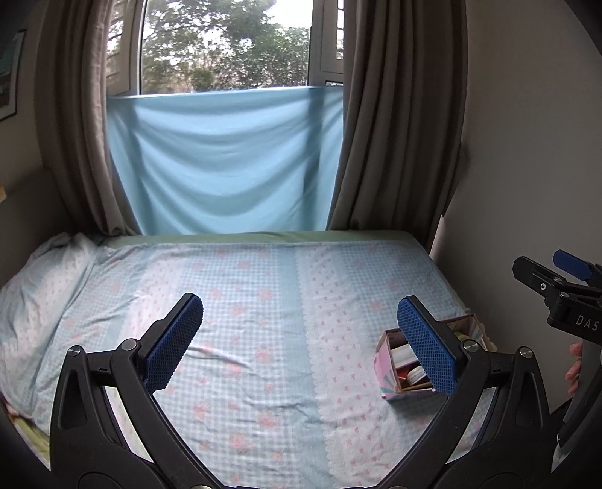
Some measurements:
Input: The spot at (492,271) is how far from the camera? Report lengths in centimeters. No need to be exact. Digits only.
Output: 69
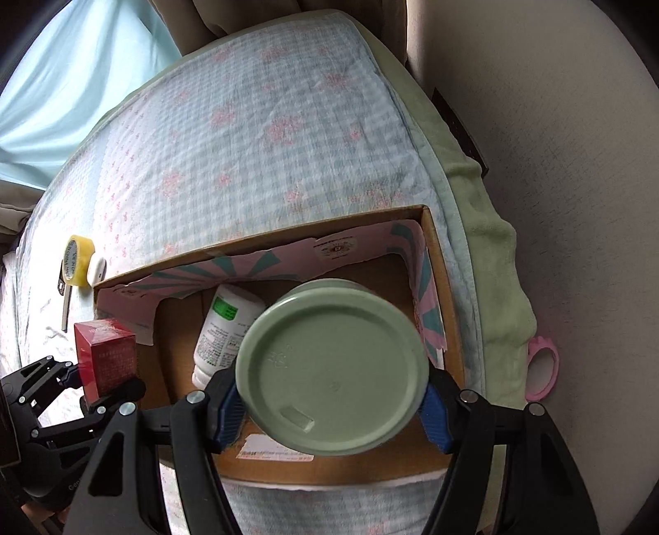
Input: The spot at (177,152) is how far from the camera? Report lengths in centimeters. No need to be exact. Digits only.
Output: 29
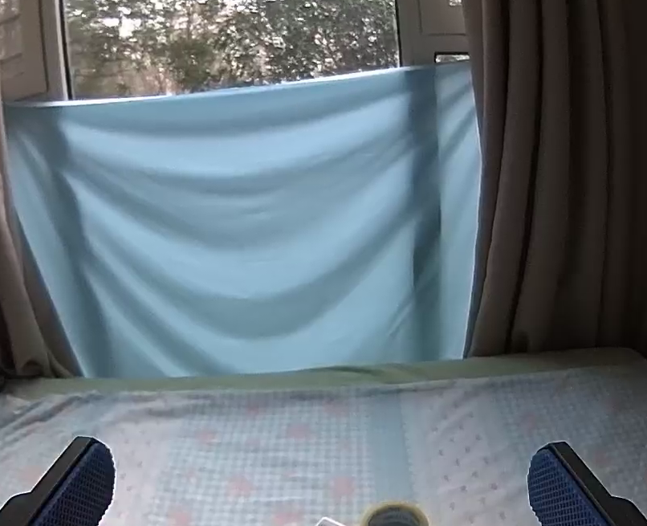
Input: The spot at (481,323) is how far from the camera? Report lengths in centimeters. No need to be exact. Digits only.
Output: 107
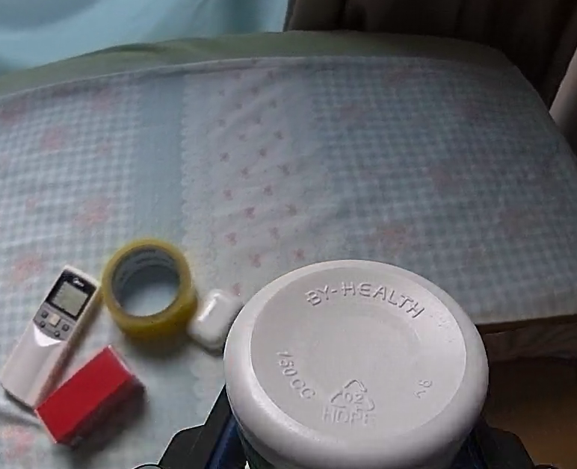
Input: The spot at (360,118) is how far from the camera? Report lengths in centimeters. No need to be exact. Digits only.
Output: 63
